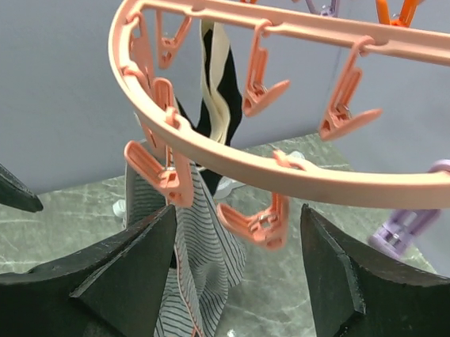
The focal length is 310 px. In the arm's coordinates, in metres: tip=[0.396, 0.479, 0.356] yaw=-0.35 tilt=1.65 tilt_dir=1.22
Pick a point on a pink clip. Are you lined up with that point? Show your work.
Pink clip: pixel (170, 180)
Spot straight below the gripper: (236, 214)
Error right in the picture ≈ -0.039 m
Error up in the picture ≈ 0.035 m
Picture right, in the arm's axes = (cos(yaw), sin(yaw)) = (cos(-0.35), sin(-0.35)) = (0.939, -0.343)
Picture up, in the arm's axes = (-sin(yaw), cos(yaw)) = (0.343, 0.939)
Move = error right × picture right + error up × picture up = -0.039 × (0.939, -0.343) + 0.035 × (0.343, 0.939) = (-0.025, 0.046) m
New position = tip + move = (0.396, 0.479) + (-0.025, 0.046) = (0.371, 0.525) m
Distance to move = √((-0.025)² + 0.046²) = 0.052 m
Lined up (within 0.02 m)? 0.052 ≥ 0.02, so no
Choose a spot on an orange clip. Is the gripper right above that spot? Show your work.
Orange clip: pixel (337, 123)
Spot straight below the gripper: (236, 214)
Error right in the picture ≈ 0.062 m
Error up in the picture ≈ 0.070 m
Picture right, in the arm's axes = (cos(yaw), sin(yaw)) = (cos(-0.35), sin(-0.35)) = (0.939, -0.343)
Picture up, in the arm's axes = (-sin(yaw), cos(yaw)) = (0.343, 0.939)
Move = error right × picture right + error up × picture up = 0.062 × (0.939, -0.343) + 0.070 × (0.343, 0.939) = (0.082, 0.044) m
New position = tip + move = (0.396, 0.479) + (0.082, 0.044) = (0.478, 0.523) m
Distance to move = √(0.082² + 0.044²) = 0.093 m
Lined up (within 0.02 m)? 0.093 ≥ 0.02, so no
